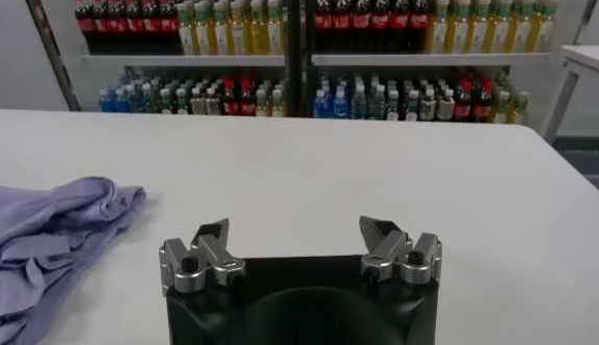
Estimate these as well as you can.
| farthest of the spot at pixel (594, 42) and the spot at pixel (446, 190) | The spot at pixel (594, 42). |
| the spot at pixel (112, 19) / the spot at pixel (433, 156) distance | 1.42 metres. |
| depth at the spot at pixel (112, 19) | 1.39 metres. |
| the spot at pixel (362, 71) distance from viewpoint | 1.58 metres. |
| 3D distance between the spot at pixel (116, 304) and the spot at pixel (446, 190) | 0.38 metres. |
